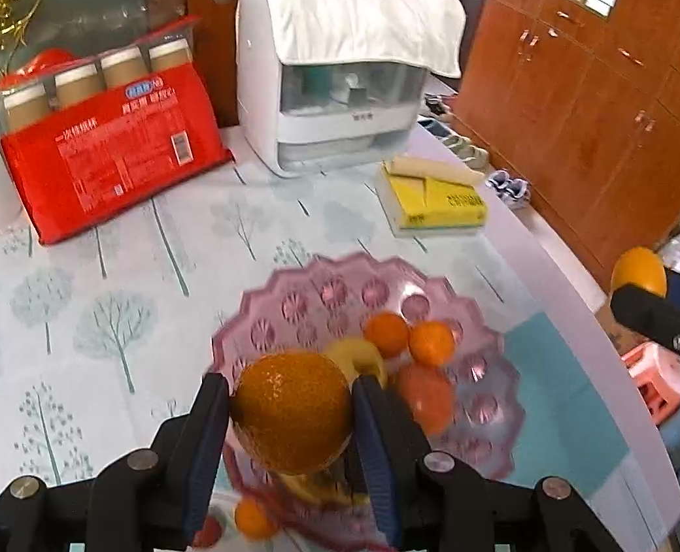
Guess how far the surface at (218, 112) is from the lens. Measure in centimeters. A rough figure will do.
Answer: 61cm or so.
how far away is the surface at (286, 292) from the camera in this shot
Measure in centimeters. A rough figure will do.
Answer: Close to 37cm.
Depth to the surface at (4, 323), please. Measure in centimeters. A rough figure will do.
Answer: It's roughly 34cm from the lens.
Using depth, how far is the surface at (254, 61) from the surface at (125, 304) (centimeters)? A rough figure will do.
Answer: The distance is about 34cm.
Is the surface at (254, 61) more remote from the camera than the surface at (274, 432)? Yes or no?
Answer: yes
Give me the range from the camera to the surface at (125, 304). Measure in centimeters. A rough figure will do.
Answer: Depth: 39cm.
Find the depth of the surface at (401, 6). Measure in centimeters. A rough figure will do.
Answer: Somewhere near 42cm.
